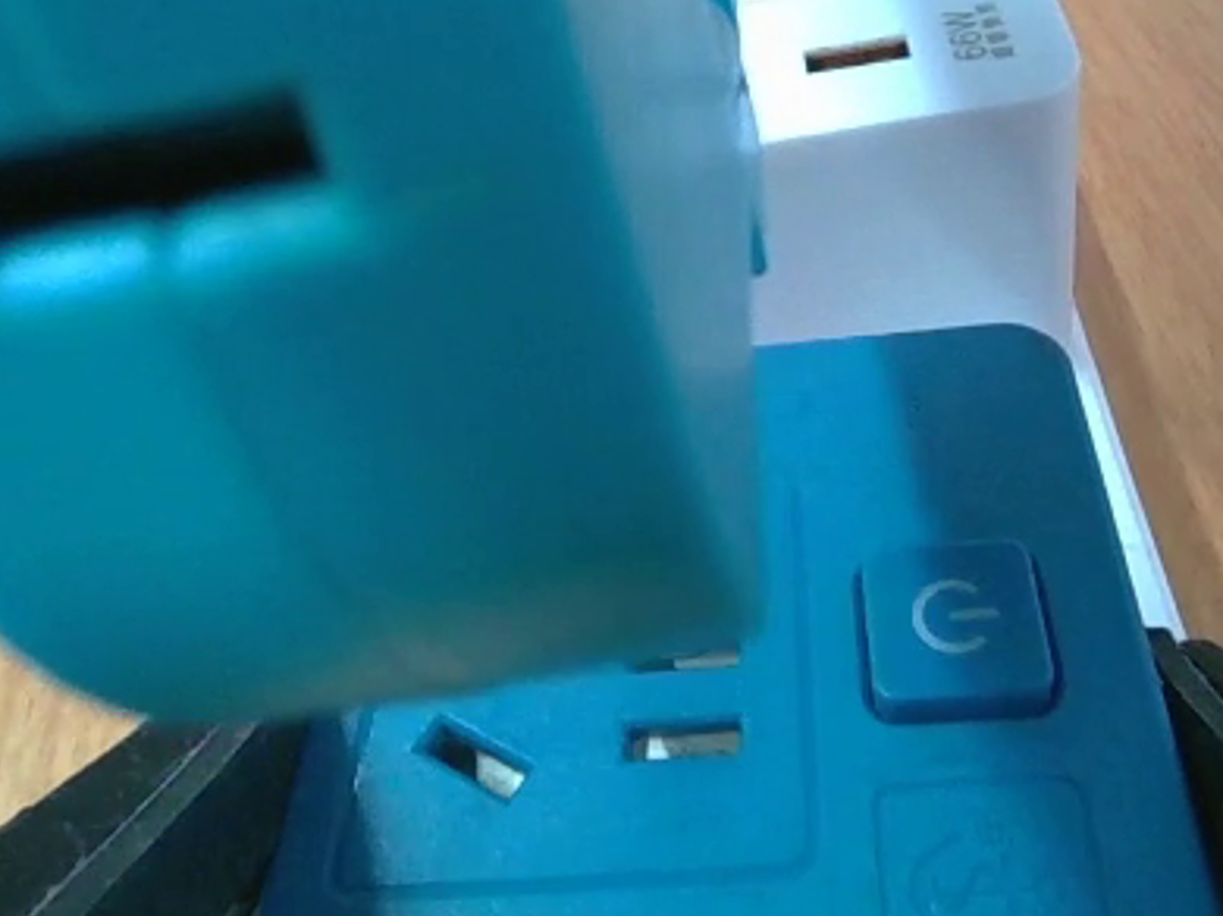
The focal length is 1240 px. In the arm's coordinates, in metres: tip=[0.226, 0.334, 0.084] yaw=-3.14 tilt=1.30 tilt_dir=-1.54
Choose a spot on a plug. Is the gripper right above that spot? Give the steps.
Plug: at (268, 98)
Spot straight below the gripper: (736, 713)
Gap right in the picture ≈ -0.008 m
Gap up in the picture ≈ -0.015 m, ignoring height (the point only appears above the landing spot because of the viewpoint)
Picture right, in the arm's axes = (cos(yaw), sin(yaw)) = (cos(-3.14), sin(-3.14)) = (-1.000, -0.002)
Picture up, in the arm's axes = (-sin(yaw), cos(yaw)) = (0.002, -1.000)
Move = gap right × picture right + gap up × picture up = -0.008 × (-1.000, -0.002) + (-0.015) × (0.002, -1.000) = (0.008, 0.015) m
Goal = tip + move = (0.226, 0.334) + (0.008, 0.015) = (0.234, 0.349) m
Length of the move = √(0.008² + 0.015²) = 0.017 m
Lined up (within 0.02 m)? 0.017 < 0.02, so yes
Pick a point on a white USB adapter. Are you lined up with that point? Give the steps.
White USB adapter: at (910, 130)
Spot straight below the gripper: (736, 713)
Gap right in the picture ≈ 0.020 m
Gap up in the picture ≈ 0.067 m
Picture right, in the arm's axes = (cos(yaw), sin(yaw)) = (cos(-3.14), sin(-3.14)) = (-1.000, -0.002)
Picture up, in the arm's axes = (-sin(yaw), cos(yaw)) = (0.002, -1.000)
Move = gap right × picture right + gap up × picture up = 0.020 × (-1.000, -0.002) + 0.067 × (0.002, -1.000) = (-0.020, -0.067) m
Goal = tip + move = (0.226, 0.334) + (-0.020, -0.067) = (0.206, 0.267) m
Length of the move = √((-0.020)² + (-0.067)²) = 0.070 m
Lined up (within 0.02 m)? 0.070 ≥ 0.02, so no
